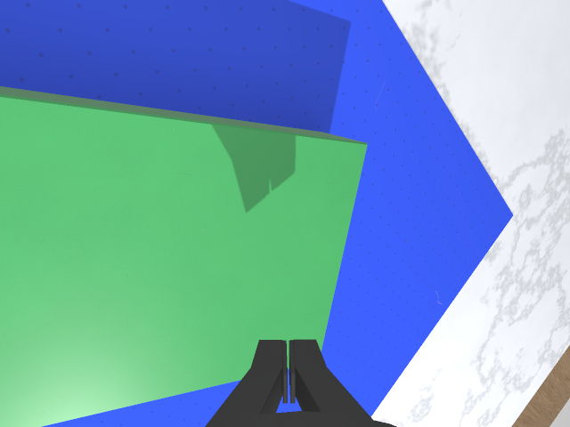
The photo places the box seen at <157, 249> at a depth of 0.154 meters.
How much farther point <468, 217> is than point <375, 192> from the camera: 0.062 meters.
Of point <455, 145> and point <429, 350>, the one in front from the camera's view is point <455, 145>.
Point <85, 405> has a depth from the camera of 0.161 meters.
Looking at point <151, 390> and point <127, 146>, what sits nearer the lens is point <127, 146>.
